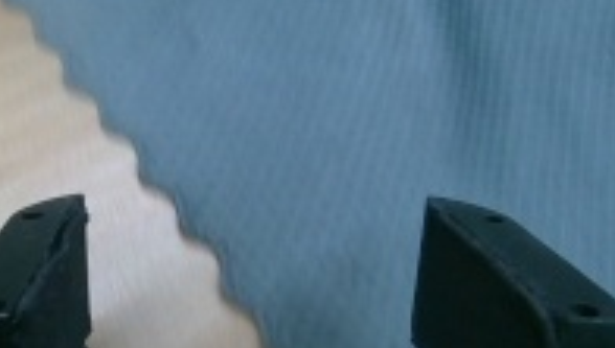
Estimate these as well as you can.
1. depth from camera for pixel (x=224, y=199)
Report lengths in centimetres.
12.8 cm.
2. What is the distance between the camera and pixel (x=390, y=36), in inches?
6.3 in.
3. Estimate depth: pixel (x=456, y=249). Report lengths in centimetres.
8.9 cm.
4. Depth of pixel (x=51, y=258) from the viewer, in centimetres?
7.7 cm.
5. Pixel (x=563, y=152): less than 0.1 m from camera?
No.
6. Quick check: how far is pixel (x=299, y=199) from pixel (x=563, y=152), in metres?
0.059 m.
